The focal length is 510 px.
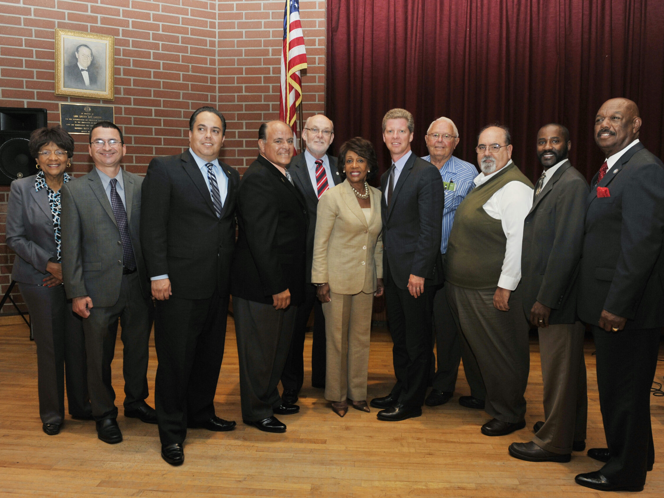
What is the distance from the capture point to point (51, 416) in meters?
2.89

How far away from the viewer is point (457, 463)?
101 inches

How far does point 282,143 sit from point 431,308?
1.31 meters

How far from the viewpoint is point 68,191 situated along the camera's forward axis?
2695 millimetres

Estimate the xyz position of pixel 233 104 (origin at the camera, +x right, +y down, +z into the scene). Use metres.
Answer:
(-1.12, -1.64, 5.81)

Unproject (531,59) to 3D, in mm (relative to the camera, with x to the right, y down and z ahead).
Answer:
(2129, -2020, 5406)

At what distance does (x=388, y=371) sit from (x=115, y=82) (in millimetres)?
4140

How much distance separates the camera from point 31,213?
2.85 metres

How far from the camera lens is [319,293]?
3013mm

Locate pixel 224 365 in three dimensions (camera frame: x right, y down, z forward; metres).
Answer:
(-0.85, 0.93, 4.05)

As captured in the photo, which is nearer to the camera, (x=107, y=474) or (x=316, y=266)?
(x=107, y=474)

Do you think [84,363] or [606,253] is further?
[84,363]

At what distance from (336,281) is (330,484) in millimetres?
1093

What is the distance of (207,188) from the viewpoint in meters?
2.62

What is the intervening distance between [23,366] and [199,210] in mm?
2511

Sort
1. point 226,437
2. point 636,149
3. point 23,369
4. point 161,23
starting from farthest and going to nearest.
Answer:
point 161,23 → point 23,369 → point 226,437 → point 636,149

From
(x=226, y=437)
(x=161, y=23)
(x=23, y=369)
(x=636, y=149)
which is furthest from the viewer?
(x=161, y=23)

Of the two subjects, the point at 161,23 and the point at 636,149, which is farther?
the point at 161,23

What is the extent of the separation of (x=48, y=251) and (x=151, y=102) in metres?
3.23

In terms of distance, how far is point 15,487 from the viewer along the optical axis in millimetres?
2347

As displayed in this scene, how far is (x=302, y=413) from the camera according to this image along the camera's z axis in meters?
3.18

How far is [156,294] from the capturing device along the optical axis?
2.57m

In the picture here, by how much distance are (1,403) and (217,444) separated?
1602 millimetres
